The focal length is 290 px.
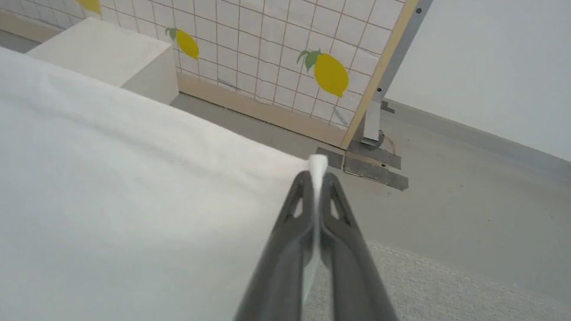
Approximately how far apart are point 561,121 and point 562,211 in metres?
0.261

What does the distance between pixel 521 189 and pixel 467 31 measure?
1.595 ft

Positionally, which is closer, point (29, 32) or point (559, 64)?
point (559, 64)

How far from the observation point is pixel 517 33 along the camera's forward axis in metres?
0.601

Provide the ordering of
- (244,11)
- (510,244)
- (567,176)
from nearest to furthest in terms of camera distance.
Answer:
1. (244,11)
2. (510,244)
3. (567,176)

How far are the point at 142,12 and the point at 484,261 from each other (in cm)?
95.2

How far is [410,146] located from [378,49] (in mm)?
378

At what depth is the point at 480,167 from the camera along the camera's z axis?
2.687 feet

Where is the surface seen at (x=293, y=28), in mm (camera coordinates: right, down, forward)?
(17, -263, 575)

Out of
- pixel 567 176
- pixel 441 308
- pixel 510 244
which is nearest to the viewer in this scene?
pixel 441 308

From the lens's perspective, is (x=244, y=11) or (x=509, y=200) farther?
(x=509, y=200)

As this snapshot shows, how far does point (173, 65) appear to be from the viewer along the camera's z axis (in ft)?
2.404

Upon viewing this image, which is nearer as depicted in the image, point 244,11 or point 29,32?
point 244,11

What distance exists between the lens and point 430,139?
0.861m

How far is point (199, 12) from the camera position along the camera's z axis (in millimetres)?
615

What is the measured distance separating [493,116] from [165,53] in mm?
861

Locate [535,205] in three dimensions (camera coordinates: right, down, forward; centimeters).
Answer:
(69.3, 12.7, 76.0)

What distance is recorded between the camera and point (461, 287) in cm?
21.8

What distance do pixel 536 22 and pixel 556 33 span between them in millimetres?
54

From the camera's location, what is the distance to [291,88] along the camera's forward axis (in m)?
0.679

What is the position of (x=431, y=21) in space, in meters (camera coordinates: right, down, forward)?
(0.338, -0.321, 0.643)

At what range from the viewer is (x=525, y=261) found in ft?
2.119

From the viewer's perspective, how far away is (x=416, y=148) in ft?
2.712
